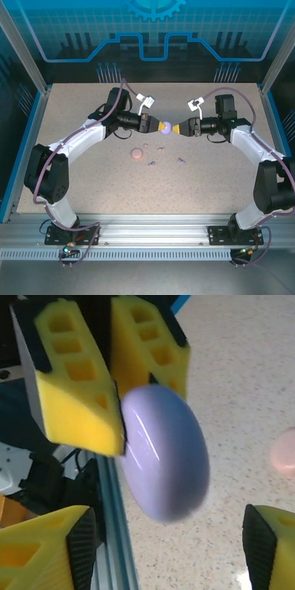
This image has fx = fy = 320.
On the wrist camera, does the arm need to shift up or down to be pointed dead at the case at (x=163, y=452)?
up
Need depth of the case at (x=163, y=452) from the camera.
9.9 cm
